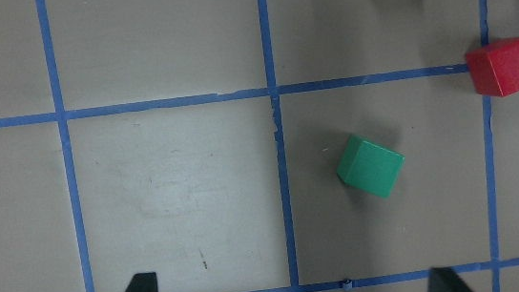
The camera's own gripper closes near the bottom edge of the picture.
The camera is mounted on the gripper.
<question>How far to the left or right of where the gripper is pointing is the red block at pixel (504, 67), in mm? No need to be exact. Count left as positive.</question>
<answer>-238</answer>
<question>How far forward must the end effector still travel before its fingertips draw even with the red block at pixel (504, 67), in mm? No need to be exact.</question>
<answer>302</answer>
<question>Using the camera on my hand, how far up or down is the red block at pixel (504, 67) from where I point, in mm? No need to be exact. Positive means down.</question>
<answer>-79</answer>
